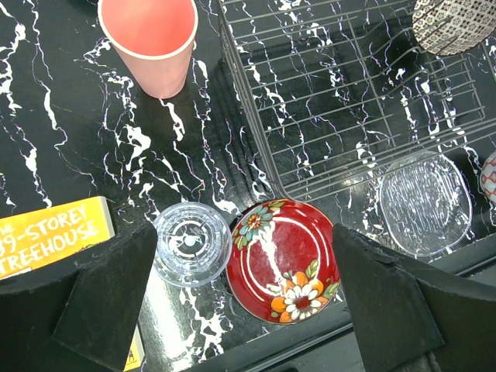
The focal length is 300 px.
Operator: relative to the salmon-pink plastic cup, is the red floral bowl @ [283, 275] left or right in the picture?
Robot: Right.
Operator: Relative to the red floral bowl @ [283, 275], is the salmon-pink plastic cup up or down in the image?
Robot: Up.
